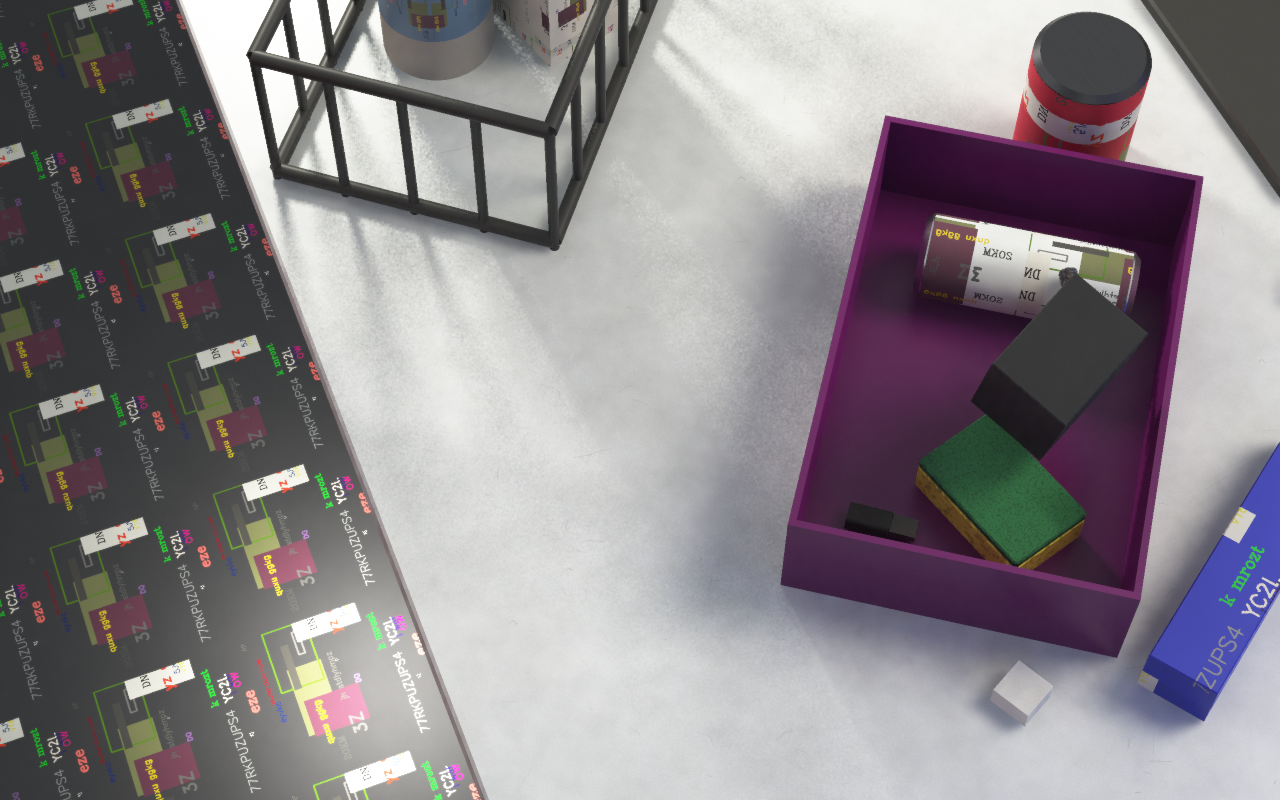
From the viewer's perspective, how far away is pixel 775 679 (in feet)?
4.576

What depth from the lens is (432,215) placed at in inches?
61.22

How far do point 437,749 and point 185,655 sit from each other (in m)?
0.266

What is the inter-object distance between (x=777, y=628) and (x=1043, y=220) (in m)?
0.341

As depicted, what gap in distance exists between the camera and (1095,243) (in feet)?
5.090

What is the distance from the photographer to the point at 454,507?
1452 millimetres

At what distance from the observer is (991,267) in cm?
148.3

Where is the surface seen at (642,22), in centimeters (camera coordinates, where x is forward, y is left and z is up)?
(163.4, -0.2, 25.6)

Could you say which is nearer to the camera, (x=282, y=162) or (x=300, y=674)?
(x=282, y=162)

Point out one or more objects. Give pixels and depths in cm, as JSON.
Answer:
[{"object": "box", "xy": [1057, 366], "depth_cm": 134.9}, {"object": "block", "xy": [1021, 693], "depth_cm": 137.5}]

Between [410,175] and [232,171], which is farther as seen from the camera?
[232,171]

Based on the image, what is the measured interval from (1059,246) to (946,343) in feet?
0.303

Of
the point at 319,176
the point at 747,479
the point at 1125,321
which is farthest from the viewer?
the point at 319,176

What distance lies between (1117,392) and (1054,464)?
67mm

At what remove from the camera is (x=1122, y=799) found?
53.44 inches

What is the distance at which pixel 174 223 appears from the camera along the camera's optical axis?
2.593 m

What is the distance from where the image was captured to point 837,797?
135.7 cm

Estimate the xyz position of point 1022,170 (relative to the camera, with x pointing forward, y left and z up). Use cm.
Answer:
(152.1, -24.1, 14.5)
